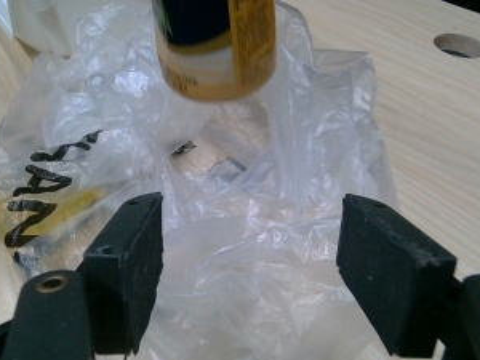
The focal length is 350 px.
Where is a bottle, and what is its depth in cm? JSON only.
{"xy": [216, 34], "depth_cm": 15.1}
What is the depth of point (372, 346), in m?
0.168
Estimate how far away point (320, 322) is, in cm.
17.2
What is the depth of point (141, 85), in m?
0.234
